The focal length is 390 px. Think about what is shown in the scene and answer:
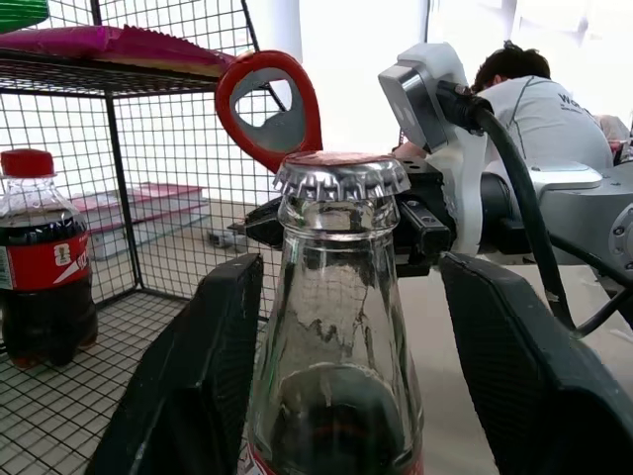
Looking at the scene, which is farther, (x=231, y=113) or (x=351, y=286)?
(x=231, y=113)

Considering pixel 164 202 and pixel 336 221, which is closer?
pixel 336 221

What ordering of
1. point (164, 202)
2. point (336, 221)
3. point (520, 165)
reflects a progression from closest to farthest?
point (336, 221) < point (520, 165) < point (164, 202)

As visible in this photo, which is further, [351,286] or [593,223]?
[593,223]

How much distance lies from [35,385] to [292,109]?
0.263m

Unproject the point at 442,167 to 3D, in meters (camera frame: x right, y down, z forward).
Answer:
(0.060, -0.034, 0.187)

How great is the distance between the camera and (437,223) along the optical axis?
17.0cm

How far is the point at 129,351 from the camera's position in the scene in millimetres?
313

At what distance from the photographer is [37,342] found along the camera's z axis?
0.278 meters

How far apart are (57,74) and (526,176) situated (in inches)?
9.46

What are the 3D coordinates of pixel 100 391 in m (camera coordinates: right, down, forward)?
(-0.148, 0.105, 0.264)

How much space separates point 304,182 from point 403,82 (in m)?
0.092

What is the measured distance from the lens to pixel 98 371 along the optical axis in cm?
28.6

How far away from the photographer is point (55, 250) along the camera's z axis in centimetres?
26.3

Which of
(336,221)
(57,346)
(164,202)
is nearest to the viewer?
(336,221)

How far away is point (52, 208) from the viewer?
0.882 feet

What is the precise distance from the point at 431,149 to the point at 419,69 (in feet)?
0.124

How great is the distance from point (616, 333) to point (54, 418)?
0.442 m

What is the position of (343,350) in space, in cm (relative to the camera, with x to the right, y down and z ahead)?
(0.7, 2.9, 10.2)

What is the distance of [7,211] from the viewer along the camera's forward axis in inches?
10.01

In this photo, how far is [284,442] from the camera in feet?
0.327

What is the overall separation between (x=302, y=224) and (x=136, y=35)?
5.16 inches

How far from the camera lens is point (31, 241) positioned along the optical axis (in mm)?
254
